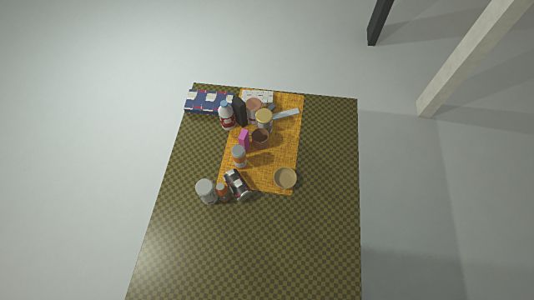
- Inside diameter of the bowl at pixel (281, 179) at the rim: 8.9 cm
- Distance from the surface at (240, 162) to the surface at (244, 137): 10.1 cm
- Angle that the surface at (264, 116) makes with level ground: 1°
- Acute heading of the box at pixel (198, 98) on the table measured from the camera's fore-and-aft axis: 83°
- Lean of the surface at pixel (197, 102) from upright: 90°
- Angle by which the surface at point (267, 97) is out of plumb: 89°
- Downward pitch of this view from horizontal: 62°
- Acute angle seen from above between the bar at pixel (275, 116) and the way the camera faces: 74°
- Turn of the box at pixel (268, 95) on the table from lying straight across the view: 3°
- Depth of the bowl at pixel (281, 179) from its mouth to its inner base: 2.5 cm
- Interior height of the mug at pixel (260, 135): 6.9 cm
